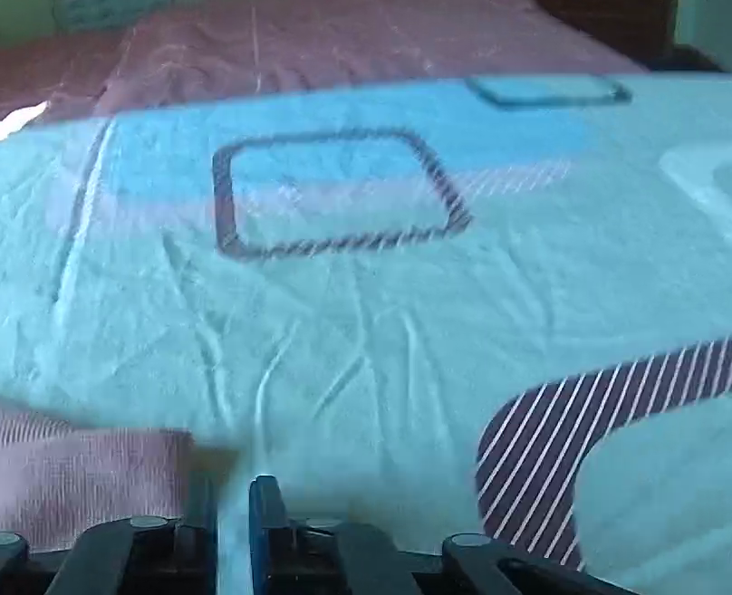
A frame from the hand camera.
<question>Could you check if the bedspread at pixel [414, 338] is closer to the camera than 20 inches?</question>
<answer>yes</answer>
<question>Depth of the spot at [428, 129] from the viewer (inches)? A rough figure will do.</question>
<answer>14 inches</answer>
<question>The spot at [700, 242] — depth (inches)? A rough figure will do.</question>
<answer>11 inches</answer>
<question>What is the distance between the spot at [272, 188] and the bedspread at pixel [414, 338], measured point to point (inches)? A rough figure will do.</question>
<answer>5 inches</answer>
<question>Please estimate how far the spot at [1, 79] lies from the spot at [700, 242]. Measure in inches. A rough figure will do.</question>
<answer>61 inches</answer>
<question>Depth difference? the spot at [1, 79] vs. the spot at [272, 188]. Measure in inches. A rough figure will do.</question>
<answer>42 inches</answer>
